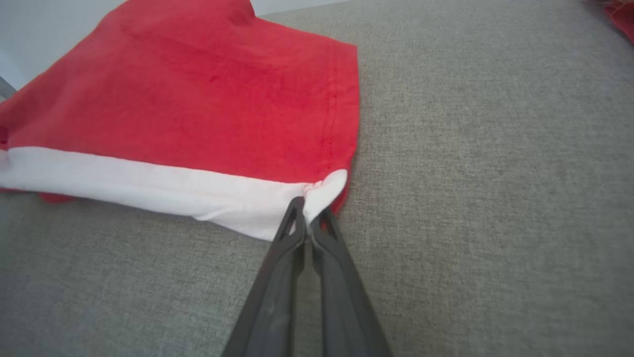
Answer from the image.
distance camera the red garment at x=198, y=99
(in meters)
0.131
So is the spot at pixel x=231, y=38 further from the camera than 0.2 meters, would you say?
no
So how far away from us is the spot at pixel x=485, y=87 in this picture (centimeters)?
12.8
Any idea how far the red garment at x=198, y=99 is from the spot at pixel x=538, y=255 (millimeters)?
166
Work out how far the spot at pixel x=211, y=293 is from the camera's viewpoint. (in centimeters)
10.4
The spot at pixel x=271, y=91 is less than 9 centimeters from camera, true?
no
